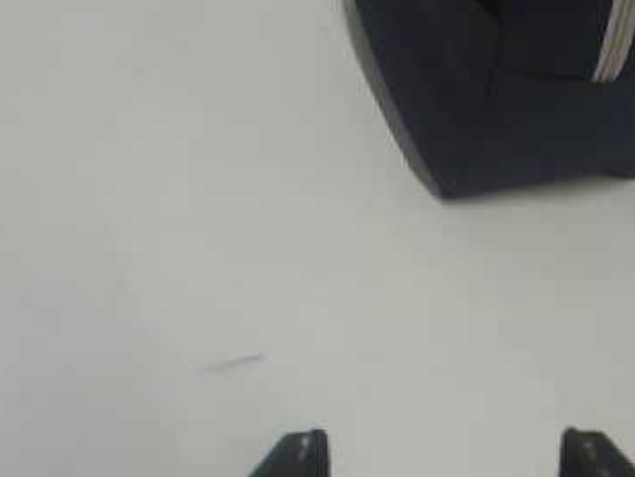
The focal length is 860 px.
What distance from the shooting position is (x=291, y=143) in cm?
50.5

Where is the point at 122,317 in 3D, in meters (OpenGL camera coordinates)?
(-0.094, -0.039, -0.436)

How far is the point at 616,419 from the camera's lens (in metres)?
0.385

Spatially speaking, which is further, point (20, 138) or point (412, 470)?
point (20, 138)

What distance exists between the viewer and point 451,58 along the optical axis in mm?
453

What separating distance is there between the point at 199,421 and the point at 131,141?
187 millimetres

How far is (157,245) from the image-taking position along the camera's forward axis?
18.22 inches

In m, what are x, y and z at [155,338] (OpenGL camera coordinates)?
(-0.077, -0.048, -0.426)

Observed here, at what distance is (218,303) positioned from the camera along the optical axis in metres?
0.437

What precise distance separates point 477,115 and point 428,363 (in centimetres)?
13.0

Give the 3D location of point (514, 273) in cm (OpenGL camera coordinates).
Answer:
(10.2, -1.8, -44.0)

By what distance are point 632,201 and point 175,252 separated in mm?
249

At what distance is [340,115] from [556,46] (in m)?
0.147

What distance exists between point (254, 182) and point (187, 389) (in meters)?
0.131

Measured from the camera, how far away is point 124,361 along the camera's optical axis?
16.53 inches

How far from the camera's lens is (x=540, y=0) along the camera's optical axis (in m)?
0.399

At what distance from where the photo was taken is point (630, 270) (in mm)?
437

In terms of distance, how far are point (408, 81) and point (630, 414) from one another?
222 mm

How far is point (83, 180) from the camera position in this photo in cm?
49.7
